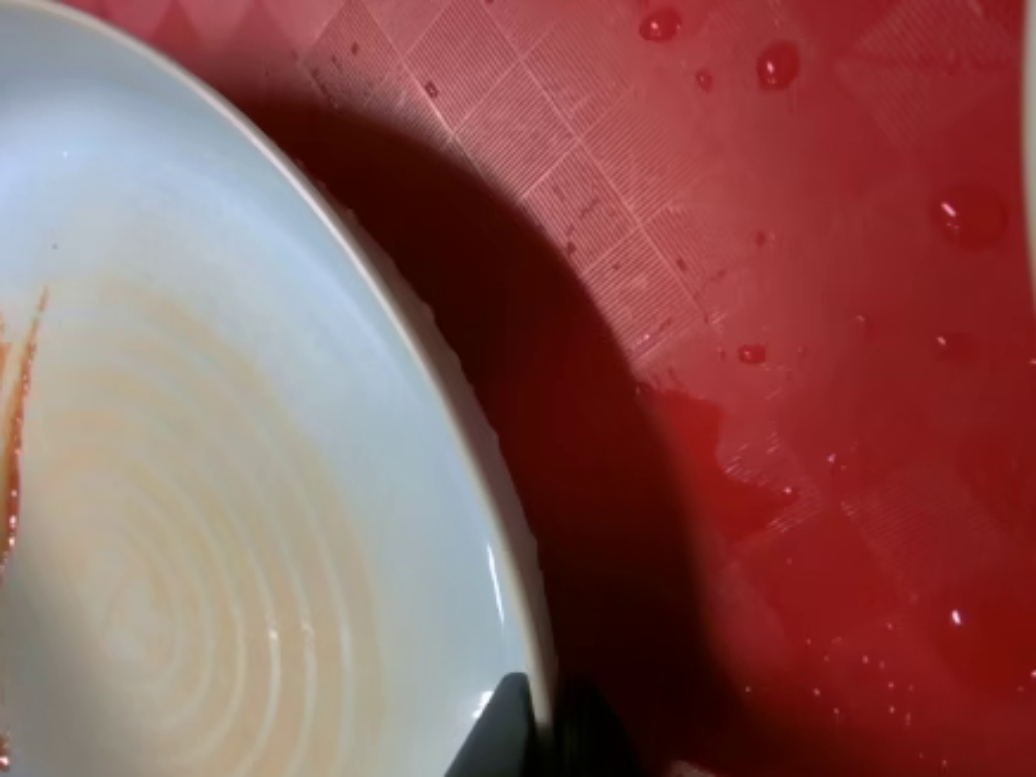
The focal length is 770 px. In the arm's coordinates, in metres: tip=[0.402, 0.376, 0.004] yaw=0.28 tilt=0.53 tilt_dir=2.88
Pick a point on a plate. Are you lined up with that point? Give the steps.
Plate: pixel (172, 609)
Spot straight below the gripper: (570, 684)
Gap right in the image ≈ -0.073 m
Gap up in the image ≈ -0.003 m
Image right, in the arm's axes = (cos(yaw), sin(yaw)) = (cos(0.28), sin(0.28)) = (0.961, 0.276)
Image up, in the arm's axes = (-sin(yaw), cos(yaw)) = (-0.276, 0.961)
Move = gap right × image right + gap up × image up = -0.073 × (0.961, 0.276) + (-0.003) × (-0.276, 0.961) = (-0.069, -0.023) m
Goal = tip + move = (0.402, 0.376) + (-0.069, -0.023) = (0.333, 0.353) m
Distance to move = √((-0.069)² + (-0.023)²) = 0.073 m
Lined up (within 0.02 m)? 0.073 ≥ 0.02, so no
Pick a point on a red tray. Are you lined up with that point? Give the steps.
Red tray: pixel (685, 191)
Spot straight below the gripper: (570, 684)
Gap right in the image ≈ 0.013 m
Gap up in the image ≈ 0.061 m
Image right, in the arm's axes = (cos(yaw), sin(yaw)) = (cos(0.28), sin(0.28)) = (0.961, 0.276)
Image up, in the arm's axes = (-sin(yaw), cos(yaw)) = (-0.276, 0.961)
Move = gap right × image right + gap up × image up = 0.013 × (0.961, 0.276) + 0.061 × (-0.276, 0.961) = (-0.004, 0.062) m
Goal = tip + move = (0.402, 0.376) + (-0.004, 0.062) = (0.398, 0.438) m
Distance to move = √((-0.004)² + 0.062²) = 0.062 m
Lined up (within 0.02 m)? 0.062 ≥ 0.02, so no
